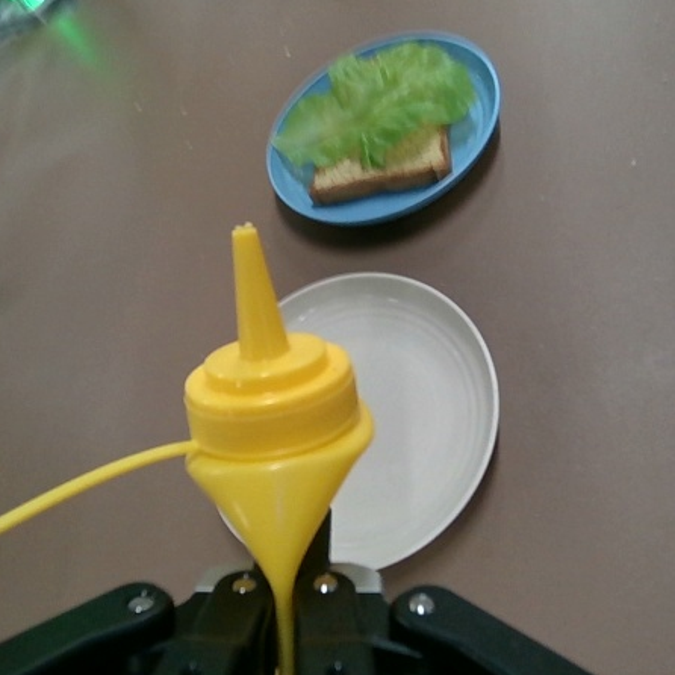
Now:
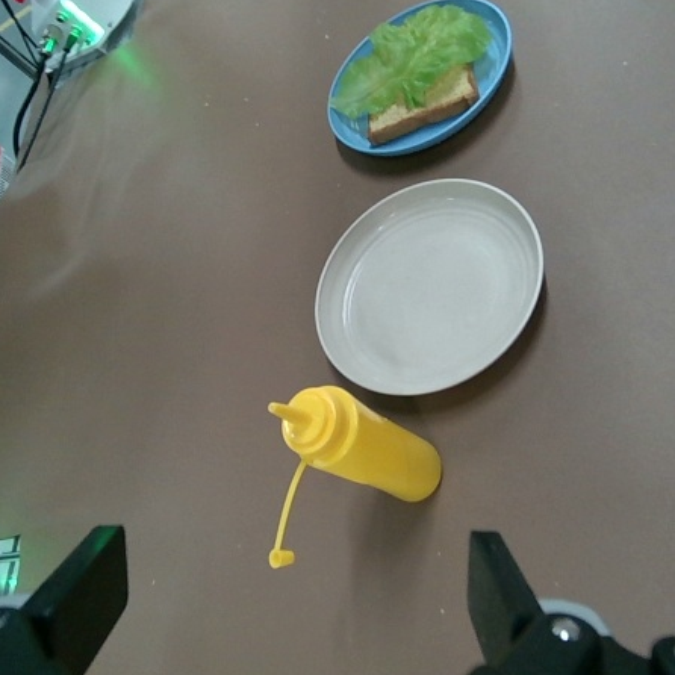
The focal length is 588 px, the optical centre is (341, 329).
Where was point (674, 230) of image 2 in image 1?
[670, 405]
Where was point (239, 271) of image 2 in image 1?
[133, 333]
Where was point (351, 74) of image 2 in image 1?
[301, 113]
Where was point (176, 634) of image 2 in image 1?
out of view
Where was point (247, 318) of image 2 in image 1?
[130, 398]
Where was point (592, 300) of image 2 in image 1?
[554, 480]
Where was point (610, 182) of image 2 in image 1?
[597, 318]
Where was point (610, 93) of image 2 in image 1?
[611, 197]
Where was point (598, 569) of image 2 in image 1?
out of view
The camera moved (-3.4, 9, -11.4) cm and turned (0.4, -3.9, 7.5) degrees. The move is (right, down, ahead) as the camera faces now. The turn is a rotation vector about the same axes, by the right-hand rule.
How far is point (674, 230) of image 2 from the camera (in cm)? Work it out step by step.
Match in image 1: (670, 405)
Lens distortion: small
Without the rotation = (670, 405) rotated by (-0.4, 3.9, -7.5) degrees = (733, 364)
Shift in y = 364 − 230 = 134 px
Pixels from centre = 364 − 329 = 35 px
Depth = (focal length × move down − pixels from centre × move ahead) / shift = (588 × 9 − 35 × (-11.4)) / 134 = (5292 − (-399)) / 134 = 5691 / 134 = 42.5 cm
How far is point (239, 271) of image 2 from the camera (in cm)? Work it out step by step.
Match in image 1: (133, 333)
Lens distortion: small
Without the rotation = (133, 333) rotated by (-0.4, 3.9, -7.5) degrees = (179, 361)
Shift in y = 361 − 271 = 90 px
Pixels from centre = 361 − 329 = 32 px
Depth = (focal length × move down − pixels from centre × move ahead) / shift = (588 × 9 − 32 × (-11.4)) / 90 = (5292 − (-364.8)) / 90 = 5656.8 / 90 = 62.9 cm
